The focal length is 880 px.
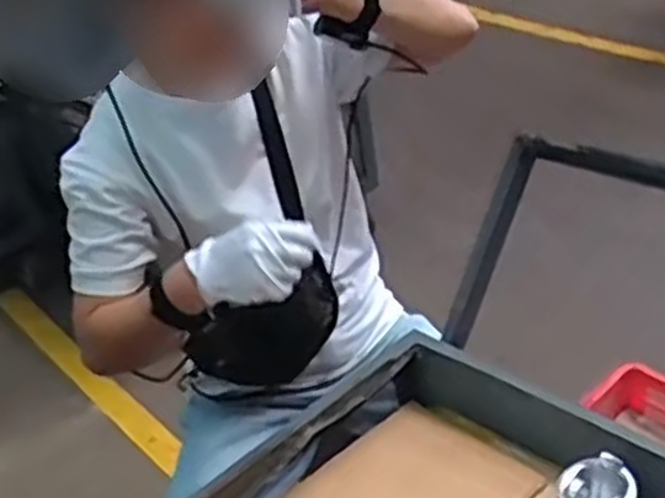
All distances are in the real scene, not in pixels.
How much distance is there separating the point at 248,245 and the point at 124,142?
0.797 ft

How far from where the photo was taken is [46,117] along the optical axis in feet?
8.765

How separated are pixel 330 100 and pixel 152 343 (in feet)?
1.412

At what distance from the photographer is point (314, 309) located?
1.282 meters

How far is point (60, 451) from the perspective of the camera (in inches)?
88.69

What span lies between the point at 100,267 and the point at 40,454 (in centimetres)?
126.9

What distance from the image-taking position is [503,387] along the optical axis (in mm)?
1126

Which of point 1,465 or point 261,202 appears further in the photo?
point 1,465

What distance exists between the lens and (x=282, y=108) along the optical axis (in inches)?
48.95

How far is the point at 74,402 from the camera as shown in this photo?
2334 mm

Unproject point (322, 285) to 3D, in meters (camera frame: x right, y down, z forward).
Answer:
(-0.015, 0.054, 1.284)

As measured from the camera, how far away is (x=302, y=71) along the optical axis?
1244 mm

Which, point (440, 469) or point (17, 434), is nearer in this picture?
point (440, 469)

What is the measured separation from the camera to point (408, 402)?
124.5 centimetres

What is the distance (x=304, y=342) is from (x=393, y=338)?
186 millimetres

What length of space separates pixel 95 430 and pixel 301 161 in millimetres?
1311

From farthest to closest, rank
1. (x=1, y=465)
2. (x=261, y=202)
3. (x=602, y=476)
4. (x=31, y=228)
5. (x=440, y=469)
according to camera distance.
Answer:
(x=31, y=228) > (x=1, y=465) > (x=261, y=202) > (x=440, y=469) > (x=602, y=476)

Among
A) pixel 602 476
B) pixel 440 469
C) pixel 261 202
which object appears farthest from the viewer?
pixel 261 202

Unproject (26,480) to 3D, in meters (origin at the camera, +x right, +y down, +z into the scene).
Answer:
(-0.748, 0.569, 2.209)

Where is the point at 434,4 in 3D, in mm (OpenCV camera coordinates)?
(135, -324, 1185)

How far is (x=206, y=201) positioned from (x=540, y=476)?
0.557 meters

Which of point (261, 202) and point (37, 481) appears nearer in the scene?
point (261, 202)

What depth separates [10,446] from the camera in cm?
222.1
